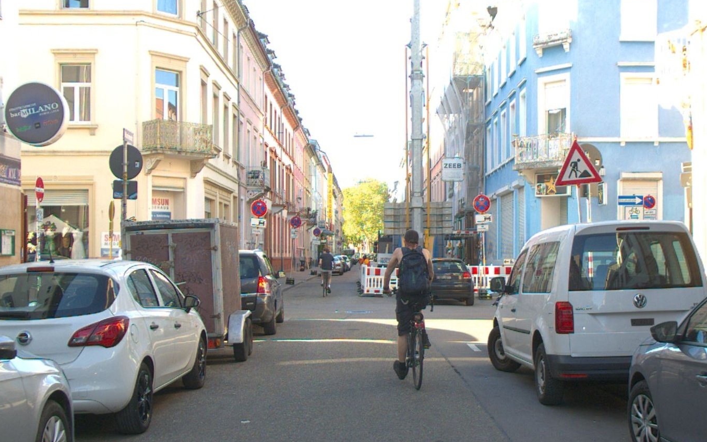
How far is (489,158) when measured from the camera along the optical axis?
134 ft

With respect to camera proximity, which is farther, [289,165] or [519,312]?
[289,165]

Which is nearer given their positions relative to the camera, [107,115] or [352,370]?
[352,370]

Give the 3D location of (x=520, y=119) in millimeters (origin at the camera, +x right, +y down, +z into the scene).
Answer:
(6425, -3695, 32321)

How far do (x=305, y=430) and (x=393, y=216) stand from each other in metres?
32.3

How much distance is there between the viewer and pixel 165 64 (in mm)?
29401

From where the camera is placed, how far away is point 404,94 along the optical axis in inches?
1497

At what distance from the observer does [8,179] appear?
1422 centimetres

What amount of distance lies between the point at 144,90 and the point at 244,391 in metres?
21.1

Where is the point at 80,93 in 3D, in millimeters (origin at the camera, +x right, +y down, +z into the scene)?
(-9227, -4116, 29007)

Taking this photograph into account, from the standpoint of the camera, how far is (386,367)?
1122 cm

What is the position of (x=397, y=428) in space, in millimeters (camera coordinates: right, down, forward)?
(385, 1742, 7374)

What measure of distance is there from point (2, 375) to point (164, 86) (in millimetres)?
31825

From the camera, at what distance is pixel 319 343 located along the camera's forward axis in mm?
14520

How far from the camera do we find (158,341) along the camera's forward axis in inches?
305

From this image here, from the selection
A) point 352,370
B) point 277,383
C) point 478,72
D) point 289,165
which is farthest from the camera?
point 289,165

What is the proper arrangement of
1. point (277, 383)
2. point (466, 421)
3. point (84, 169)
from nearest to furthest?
point (466, 421) < point (277, 383) < point (84, 169)

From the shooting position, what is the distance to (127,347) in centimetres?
708

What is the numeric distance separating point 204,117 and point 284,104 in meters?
27.9

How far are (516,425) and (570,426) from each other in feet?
2.25

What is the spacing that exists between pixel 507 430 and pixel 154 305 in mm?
3491

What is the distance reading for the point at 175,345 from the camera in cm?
843
